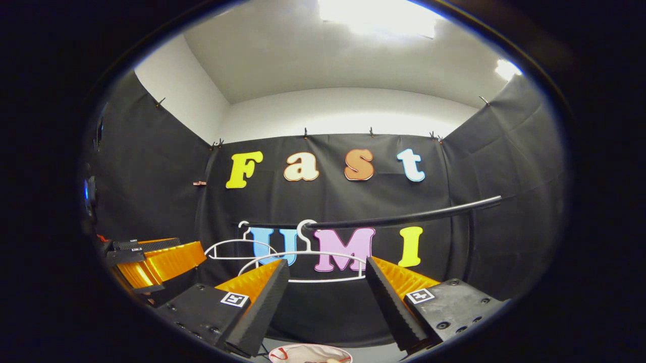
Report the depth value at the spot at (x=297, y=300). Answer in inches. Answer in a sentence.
The spot at (x=297, y=300) lies at roughly 28.9in from the camera.
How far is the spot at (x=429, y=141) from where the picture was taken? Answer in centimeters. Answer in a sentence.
The camera is separated from the spot at (x=429, y=141) by 119.0cm.
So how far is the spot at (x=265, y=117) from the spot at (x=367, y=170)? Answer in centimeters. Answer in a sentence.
distance from the spot at (x=265, y=117) to the spot at (x=367, y=170) is roughly 157.6cm
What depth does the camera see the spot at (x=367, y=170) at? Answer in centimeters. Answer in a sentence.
The spot at (x=367, y=170) has a depth from the camera of 106.3cm.
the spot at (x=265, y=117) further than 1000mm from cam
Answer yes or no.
yes
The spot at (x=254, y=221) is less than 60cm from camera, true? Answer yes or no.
no
